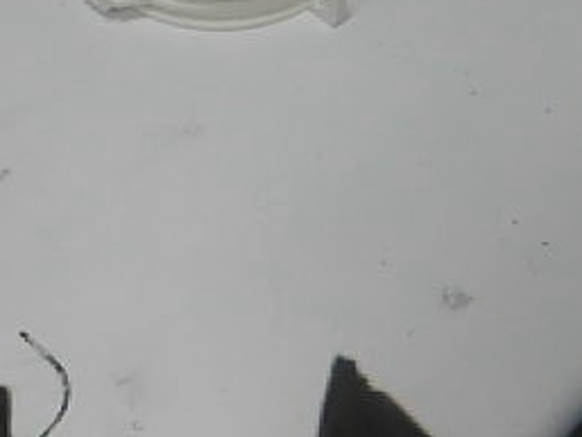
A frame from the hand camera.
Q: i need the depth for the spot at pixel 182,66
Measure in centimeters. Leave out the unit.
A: 44.6
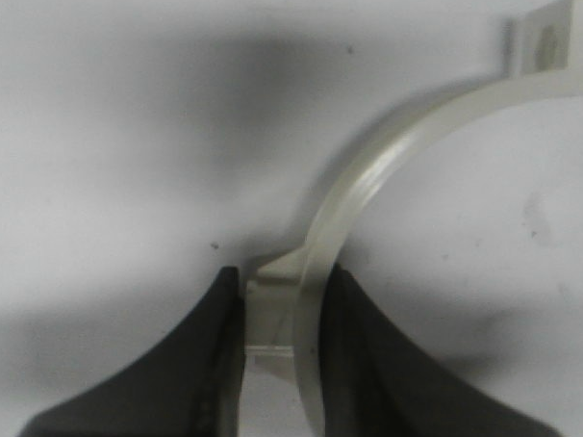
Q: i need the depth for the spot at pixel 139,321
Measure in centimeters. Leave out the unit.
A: 12.7
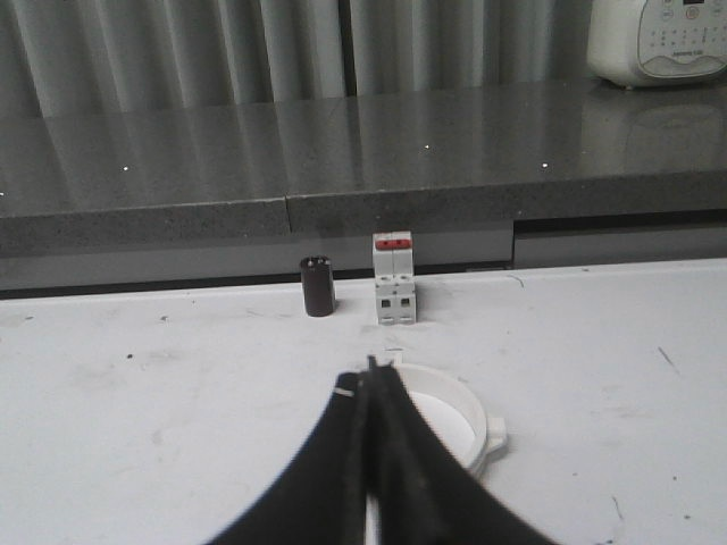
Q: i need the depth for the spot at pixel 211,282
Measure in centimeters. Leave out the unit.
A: 61.6
